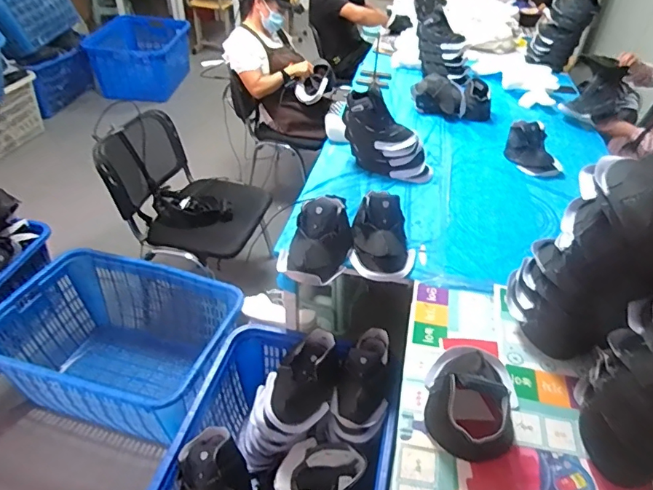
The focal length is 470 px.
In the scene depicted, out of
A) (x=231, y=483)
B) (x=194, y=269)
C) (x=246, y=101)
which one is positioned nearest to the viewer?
(x=231, y=483)

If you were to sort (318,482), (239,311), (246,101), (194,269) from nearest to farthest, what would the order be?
(318,482), (239,311), (194,269), (246,101)

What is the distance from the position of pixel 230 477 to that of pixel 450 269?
32.69 inches

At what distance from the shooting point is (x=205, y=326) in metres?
1.991

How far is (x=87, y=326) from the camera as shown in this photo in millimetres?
2096

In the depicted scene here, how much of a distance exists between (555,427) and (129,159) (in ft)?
5.937

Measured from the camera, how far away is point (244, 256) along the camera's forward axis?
7.011 ft

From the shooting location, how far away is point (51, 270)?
1.857m

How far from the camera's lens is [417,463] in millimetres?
924

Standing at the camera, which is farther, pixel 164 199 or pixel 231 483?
pixel 164 199

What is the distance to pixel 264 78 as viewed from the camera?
243.2 centimetres

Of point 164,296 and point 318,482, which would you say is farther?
point 164,296

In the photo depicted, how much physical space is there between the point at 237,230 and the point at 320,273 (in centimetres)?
80.8

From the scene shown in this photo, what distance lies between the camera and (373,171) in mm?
1714

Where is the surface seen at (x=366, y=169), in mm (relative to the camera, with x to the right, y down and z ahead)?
(157, -287, 1750)

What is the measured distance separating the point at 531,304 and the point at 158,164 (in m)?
1.673

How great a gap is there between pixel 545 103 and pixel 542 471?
1.919 meters

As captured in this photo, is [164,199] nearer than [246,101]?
Yes

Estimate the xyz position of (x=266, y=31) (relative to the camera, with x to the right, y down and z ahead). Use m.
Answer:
(-0.323, -1.183, 2.624)

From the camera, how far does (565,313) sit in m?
0.984

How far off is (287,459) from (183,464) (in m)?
0.305

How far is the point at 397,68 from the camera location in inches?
99.77

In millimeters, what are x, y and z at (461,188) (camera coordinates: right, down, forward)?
(507, -211, 1692)
